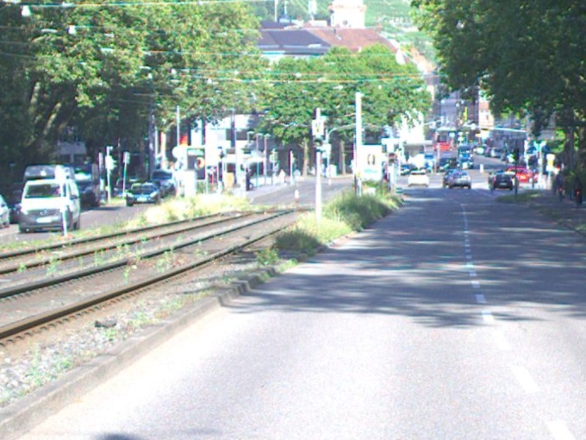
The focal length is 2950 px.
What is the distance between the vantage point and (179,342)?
2755cm

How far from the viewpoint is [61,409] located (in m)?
19.1

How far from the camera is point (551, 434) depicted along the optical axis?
1814cm

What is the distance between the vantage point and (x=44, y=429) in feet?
59.2

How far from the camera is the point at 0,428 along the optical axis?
16.6 meters

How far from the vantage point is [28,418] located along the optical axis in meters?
17.7

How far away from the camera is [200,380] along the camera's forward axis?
2265 cm
